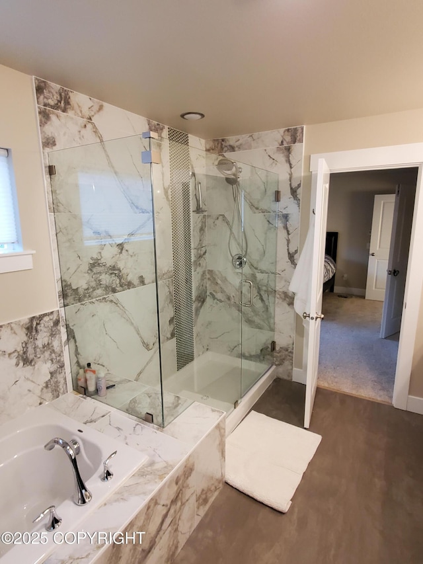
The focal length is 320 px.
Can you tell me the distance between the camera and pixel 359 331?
182 inches

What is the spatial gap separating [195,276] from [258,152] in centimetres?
132

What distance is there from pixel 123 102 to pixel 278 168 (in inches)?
57.6

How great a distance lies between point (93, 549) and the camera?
45.4 inches

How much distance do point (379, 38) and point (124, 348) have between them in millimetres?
2349

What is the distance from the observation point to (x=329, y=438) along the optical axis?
2422 millimetres

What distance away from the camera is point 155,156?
172 cm

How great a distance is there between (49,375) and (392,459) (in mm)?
2363

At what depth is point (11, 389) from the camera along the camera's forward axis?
1.84 meters

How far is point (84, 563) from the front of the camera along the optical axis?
3.64 ft

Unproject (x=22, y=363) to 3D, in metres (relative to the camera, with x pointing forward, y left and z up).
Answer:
(1.87, 1.11, -0.47)

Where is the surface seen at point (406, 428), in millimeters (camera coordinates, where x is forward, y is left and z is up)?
(2502, -1525, -1146)

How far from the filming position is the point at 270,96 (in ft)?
6.75

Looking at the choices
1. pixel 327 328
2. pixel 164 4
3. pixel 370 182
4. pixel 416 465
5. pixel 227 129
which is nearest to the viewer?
pixel 164 4

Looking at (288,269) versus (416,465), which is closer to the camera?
(416,465)

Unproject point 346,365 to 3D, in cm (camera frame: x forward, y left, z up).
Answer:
(359, -151, -93)

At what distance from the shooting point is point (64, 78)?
1787mm

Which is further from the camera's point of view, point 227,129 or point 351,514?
point 227,129

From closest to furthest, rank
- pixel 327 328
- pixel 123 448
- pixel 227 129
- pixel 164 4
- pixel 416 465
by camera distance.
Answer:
pixel 164 4
pixel 123 448
pixel 416 465
pixel 227 129
pixel 327 328

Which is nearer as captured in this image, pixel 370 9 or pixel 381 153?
pixel 370 9

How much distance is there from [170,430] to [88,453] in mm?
437

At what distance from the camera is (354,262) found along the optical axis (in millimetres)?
6512

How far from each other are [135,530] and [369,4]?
7.22 feet
